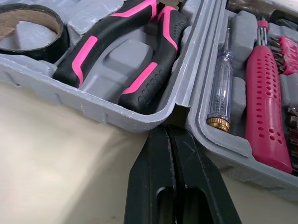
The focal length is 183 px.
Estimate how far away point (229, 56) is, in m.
0.13
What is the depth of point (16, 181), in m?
0.07
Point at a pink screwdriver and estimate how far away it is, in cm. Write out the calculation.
Location: (267, 93)
Opposite edges: (246, 101), (281, 96)
Apparent size = sqrt((281 - 246)^2 + (101 - 96)^2) = 35 px
True size: about 2.2 cm
Distance = focal length * true size / apparent size = 183 * 2.2 / 35 = 11.5 cm
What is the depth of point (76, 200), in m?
0.07
